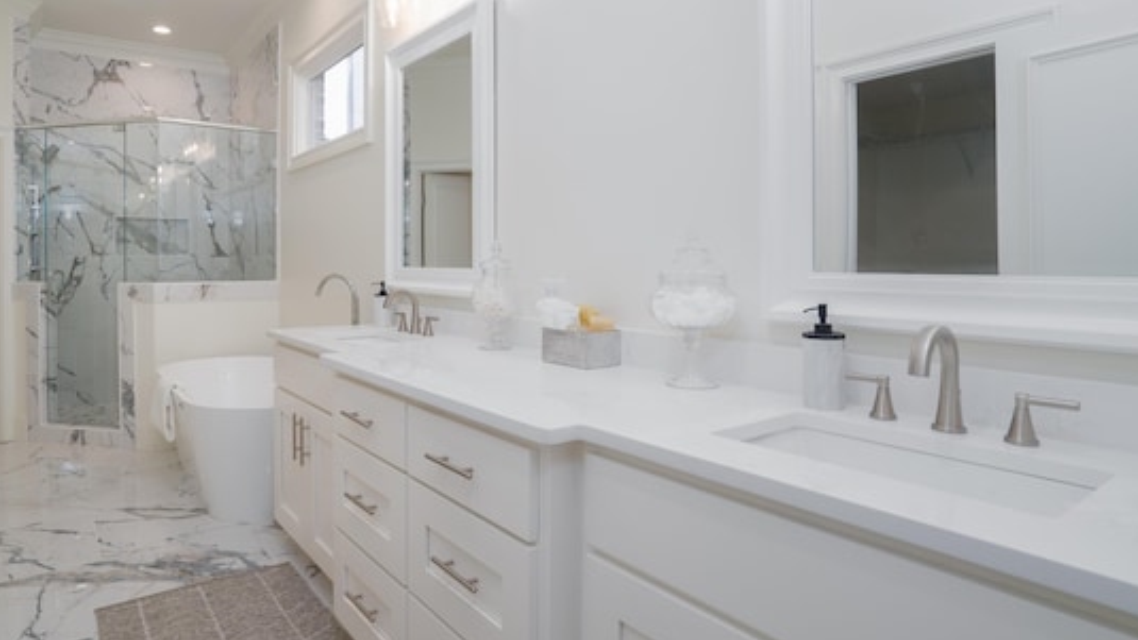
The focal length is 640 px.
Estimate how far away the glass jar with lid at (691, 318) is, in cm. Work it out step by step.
Edge pixels: (706, 248), (670, 386)
Actual size ≈ 30.3 cm
Size in the image = √((706 - 670)² + (386 - 248)²) = 143 px
Depth = focal length × actual size / size in the image = 640 × 30.3 / 143 = 135.6 cm
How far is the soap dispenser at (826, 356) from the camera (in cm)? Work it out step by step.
Edge pixels: (823, 303), (823, 411)
Actual size ≈ 19.2 cm
Size in the image = 411 - 303 = 108 px
Depth = focal length × actual size / size in the image = 640 × 19.2 / 108 = 113.8 cm
